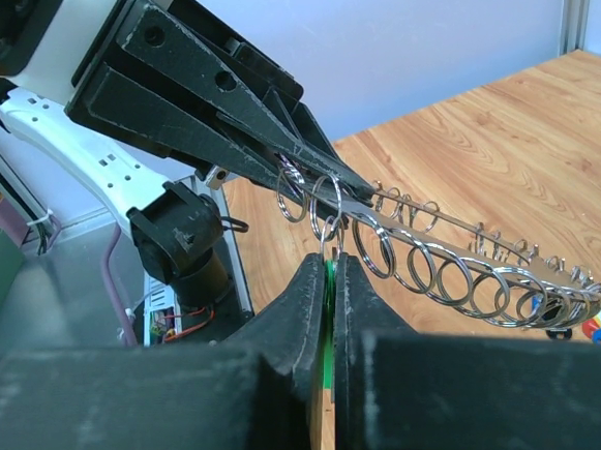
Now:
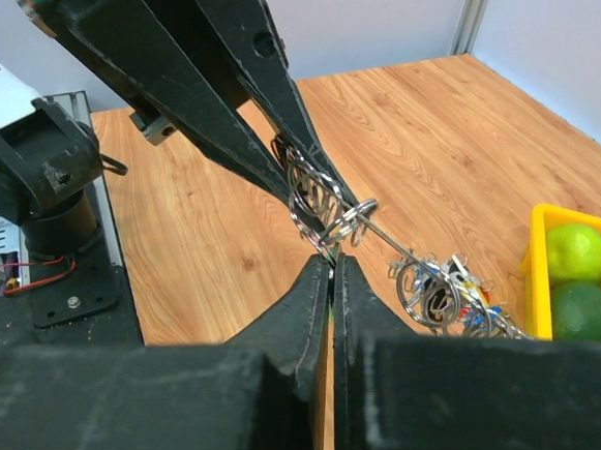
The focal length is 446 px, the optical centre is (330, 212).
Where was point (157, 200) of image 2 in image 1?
[277, 249]
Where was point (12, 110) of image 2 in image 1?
[150, 194]
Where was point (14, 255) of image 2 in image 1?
[171, 309]
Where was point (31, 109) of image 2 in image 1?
[163, 190]
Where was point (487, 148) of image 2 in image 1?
out of view
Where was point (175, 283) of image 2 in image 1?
hidden
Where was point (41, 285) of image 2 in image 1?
[190, 332]
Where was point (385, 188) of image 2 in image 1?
[492, 208]
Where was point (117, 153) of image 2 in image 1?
[243, 214]
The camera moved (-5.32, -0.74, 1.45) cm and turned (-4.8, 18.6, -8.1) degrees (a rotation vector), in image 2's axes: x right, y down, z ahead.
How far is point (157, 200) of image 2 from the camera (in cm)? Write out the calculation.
Same point in image 1: (277, 249)
Lens distortion: small
With the camera's turn undone = (277, 249) rotated by (4.8, -18.6, 8.1) degrees = (117, 194)
Parallax in x = 117 - 157 = -40 px
Pixels from centre = 117 - 330 = -213 px
Depth = (focal length × move right - pixels from centre × move ahead) / parallax = (446 × (-5.32) - (-213) × 1.45) / (-40) = (-2372.72 - (-308.85)) / (-40) = -2063.87 / (-40) = 51.6 cm
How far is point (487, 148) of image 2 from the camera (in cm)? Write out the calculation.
Same point in image 1: out of view, so can't triangulate
Depth by eye ≈ 66.4 cm
